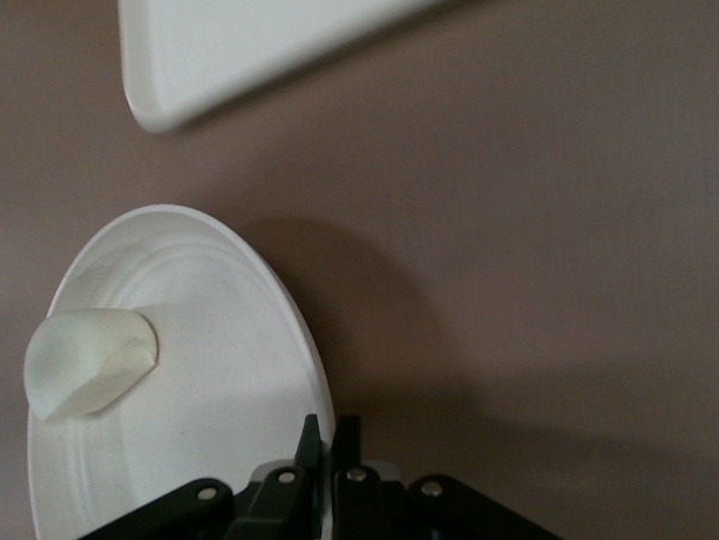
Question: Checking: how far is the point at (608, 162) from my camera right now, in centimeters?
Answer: 15.1 cm

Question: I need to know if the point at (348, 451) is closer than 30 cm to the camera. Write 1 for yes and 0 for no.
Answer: 1

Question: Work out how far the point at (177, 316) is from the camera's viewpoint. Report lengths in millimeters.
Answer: 228 mm

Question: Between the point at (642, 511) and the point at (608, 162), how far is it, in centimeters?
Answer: 11.4 cm

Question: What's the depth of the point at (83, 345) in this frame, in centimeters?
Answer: 20.8 cm

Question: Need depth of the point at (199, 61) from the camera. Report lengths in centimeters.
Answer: 25.0 cm

